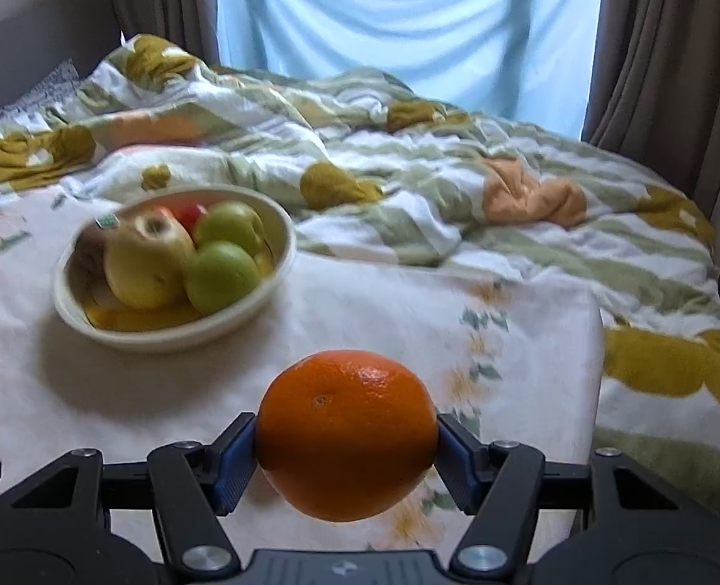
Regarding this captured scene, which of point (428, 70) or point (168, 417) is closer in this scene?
point (168, 417)

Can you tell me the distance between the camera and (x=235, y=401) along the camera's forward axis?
0.896 ft

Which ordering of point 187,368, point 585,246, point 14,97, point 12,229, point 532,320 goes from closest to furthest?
1. point 187,368
2. point 532,320
3. point 12,229
4. point 585,246
5. point 14,97

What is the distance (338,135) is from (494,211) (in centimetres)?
44.3

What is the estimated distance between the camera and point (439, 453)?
4.70 inches

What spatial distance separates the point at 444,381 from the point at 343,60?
1440mm

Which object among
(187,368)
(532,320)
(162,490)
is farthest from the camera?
(532,320)

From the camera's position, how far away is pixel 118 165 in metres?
0.839

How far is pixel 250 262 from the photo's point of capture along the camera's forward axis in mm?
305

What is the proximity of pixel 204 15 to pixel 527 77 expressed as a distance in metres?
1.077

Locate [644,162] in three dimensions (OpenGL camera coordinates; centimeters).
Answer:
(80.1, 37.1, -111.5)

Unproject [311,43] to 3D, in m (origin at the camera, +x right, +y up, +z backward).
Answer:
(-0.158, 0.860, -1.454)

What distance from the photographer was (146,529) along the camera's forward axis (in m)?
0.206

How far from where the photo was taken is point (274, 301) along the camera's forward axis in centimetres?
34.1

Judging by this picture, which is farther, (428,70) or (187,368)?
(428,70)

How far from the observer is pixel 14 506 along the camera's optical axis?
2.32 inches

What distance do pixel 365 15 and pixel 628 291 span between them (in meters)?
1.199

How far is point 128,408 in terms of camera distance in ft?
0.863

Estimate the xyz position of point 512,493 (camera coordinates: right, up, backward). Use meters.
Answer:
(0.027, -0.035, -0.074)

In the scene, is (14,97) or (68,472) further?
(14,97)

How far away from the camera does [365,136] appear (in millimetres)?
1045

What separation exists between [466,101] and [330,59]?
0.481m

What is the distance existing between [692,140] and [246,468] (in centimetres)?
137.7
